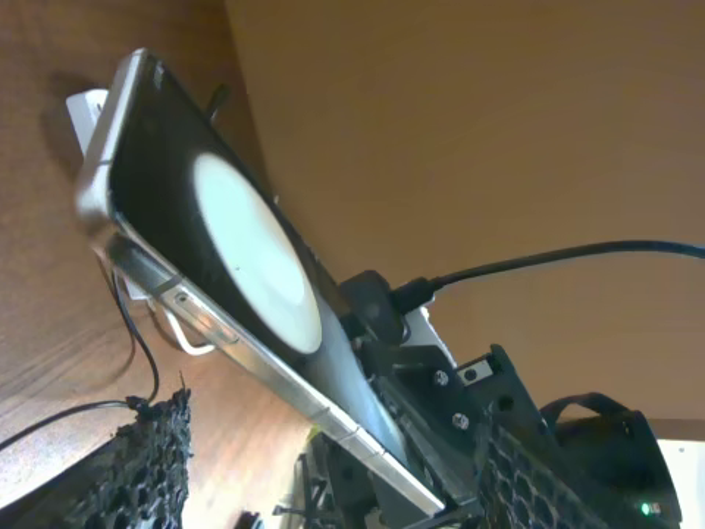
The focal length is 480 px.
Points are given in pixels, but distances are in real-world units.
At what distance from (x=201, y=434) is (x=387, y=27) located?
2.111 ft

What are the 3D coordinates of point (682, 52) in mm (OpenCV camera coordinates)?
(448, -289, 653)

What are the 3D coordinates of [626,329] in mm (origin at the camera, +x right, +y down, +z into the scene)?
(437, 104, 766)

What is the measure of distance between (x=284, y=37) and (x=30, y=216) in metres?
0.54

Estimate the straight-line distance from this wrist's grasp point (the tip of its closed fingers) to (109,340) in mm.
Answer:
425

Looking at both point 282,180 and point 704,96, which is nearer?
point 704,96

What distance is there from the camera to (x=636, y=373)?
0.78m

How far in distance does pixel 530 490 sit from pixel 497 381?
0.15 meters

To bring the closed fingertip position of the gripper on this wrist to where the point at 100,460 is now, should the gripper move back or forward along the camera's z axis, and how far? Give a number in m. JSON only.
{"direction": "back", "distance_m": 0.027}

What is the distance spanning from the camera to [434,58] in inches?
28.89

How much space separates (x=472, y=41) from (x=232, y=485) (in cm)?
71.5

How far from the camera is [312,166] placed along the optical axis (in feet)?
2.73

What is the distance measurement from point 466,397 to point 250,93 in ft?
2.46

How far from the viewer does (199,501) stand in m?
0.55

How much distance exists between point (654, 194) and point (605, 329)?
0.22 meters

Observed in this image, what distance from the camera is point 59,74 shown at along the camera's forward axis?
43.5cm

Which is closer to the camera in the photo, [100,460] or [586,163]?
[100,460]

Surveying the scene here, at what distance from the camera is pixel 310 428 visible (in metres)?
0.89

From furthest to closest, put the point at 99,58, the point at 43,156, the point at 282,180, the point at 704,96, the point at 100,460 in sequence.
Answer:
the point at 282,180 → the point at 704,96 → the point at 99,58 → the point at 43,156 → the point at 100,460

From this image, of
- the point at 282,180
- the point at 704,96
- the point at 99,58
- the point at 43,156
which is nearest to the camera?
the point at 43,156

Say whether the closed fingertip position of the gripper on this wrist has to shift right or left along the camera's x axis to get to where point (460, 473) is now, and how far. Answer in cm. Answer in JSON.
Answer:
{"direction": "right", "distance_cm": 4.3}

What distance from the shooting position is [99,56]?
1.602ft

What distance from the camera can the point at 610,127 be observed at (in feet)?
2.29

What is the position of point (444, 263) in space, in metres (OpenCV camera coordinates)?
(0.155, -0.001, 0.812)

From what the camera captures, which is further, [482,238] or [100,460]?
[482,238]

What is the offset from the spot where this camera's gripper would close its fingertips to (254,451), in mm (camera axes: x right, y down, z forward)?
(-139, 238, 591)

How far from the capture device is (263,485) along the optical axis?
697 millimetres
